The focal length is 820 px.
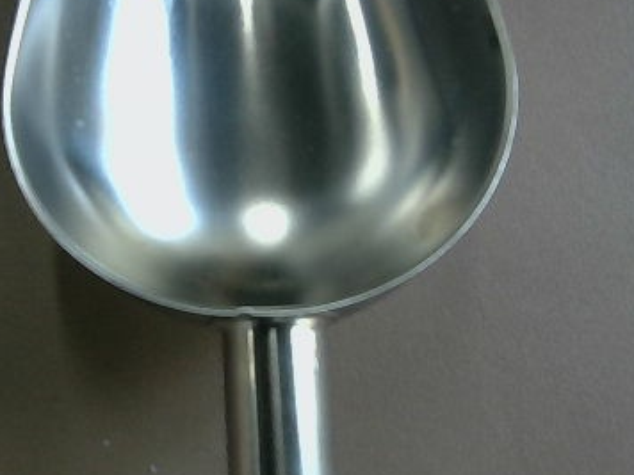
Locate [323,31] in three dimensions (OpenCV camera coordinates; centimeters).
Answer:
(0.1, -4.6, 18.3)

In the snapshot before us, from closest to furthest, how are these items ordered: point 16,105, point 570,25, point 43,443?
point 16,105 → point 43,443 → point 570,25

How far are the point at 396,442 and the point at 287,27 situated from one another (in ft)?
0.314

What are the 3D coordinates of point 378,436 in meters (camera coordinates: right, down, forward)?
(0.013, 0.044, 0.188)

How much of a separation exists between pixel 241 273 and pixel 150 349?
37 millimetres

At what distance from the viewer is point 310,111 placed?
0.178 meters

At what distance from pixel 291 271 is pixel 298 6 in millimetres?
63

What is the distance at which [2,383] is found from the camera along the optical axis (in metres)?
0.182

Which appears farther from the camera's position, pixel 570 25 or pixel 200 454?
pixel 570 25

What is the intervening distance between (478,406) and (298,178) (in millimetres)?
66

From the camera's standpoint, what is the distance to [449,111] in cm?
17.3

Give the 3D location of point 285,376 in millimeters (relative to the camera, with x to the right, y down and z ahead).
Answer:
(-6, 25, 151)

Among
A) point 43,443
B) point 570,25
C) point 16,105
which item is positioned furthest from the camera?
point 570,25

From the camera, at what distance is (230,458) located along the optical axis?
0.155 meters

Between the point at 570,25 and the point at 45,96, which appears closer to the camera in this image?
the point at 45,96

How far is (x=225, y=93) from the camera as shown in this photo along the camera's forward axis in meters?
0.178

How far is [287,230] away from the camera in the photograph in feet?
0.556

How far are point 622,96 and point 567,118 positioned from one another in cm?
1.4

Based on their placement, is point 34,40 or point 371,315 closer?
point 34,40

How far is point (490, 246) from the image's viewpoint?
0.642 ft

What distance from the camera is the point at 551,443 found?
0.626 feet

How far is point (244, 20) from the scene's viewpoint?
0.602ft

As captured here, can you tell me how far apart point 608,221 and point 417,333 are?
52 mm
